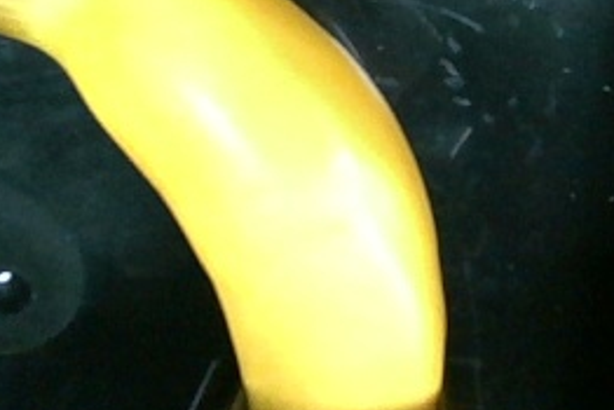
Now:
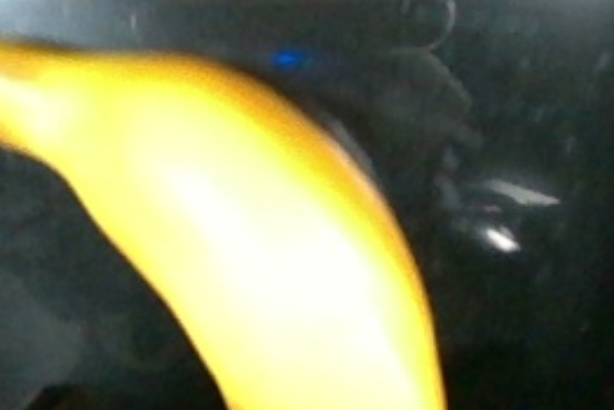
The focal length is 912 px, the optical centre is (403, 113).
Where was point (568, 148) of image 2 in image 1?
[556, 63]
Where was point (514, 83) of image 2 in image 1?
out of view
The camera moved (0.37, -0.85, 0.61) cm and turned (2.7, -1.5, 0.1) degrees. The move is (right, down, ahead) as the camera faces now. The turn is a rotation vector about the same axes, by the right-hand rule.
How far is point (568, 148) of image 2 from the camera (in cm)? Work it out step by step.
Same point in image 1: (556, 63)
Lens distortion: small
Corrected for the turn = (556, 63) rotated by (-2.7, 1.5, -0.1) degrees = (580, 106)
Disparity in y = 106 - 148 = -42 px
Pixels from centre = 106 - 113 = -7 px
Depth = (focal length × move down - pixels from centre × move ahead) / disparity = (912 × (-0.85) - (-7) × 0.61) / (-42) = (-775.2 - (-4.27)) / (-42) = -770.93 / (-42) = 18.4 cm
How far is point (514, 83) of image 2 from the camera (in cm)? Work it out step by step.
Same point in image 1: out of view, so can't triangulate
Depth by eye ≈ 17.5 cm
